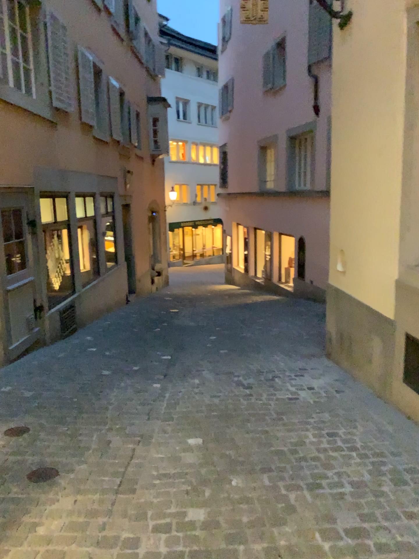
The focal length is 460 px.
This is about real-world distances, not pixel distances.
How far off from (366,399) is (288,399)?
2.13ft

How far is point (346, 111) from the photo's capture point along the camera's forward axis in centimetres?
445

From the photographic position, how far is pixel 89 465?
9.40 ft

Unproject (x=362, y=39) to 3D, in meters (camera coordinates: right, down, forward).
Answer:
(1.33, -2.03, 3.99)

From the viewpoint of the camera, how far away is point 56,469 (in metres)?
2.81

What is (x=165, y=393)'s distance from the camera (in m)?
4.22

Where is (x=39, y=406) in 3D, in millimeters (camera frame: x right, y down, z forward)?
(-1426, 1118, 3877)

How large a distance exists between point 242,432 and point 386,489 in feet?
3.55

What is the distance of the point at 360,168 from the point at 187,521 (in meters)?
3.27

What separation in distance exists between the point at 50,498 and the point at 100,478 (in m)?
0.31

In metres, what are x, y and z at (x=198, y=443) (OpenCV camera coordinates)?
(-0.07, 1.16, 3.14)

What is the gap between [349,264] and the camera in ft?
15.0

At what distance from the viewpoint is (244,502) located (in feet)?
7.81

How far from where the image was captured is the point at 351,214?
14.7 ft

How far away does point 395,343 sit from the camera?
355 centimetres

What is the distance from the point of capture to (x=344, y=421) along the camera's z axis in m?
3.39

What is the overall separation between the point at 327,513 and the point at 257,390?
1.92m
